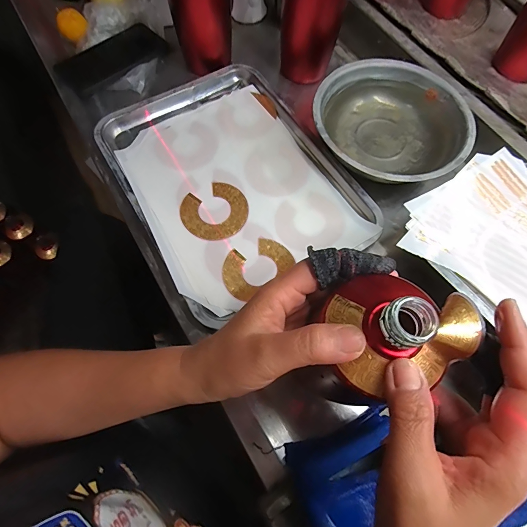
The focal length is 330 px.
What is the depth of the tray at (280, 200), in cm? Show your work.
Edge pixels: (126, 106), (238, 311)
True span ≈ 30.1 cm
Span in pixels = √((238 − 126)² + (311 − 106)²) = 234 px
Distance from the camera = focal length × true span / span in pixels = 330 × 30.1 / 234 = 42.4 cm
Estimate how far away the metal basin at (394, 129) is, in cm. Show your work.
Edge pixels: (314, 120), (475, 120)
True span ≈ 21.4 cm
Span in pixels = 475 − 314 = 161 px
Distance from the camera = focal length × true span / span in pixels = 330 × 21.4 / 161 = 43.9 cm
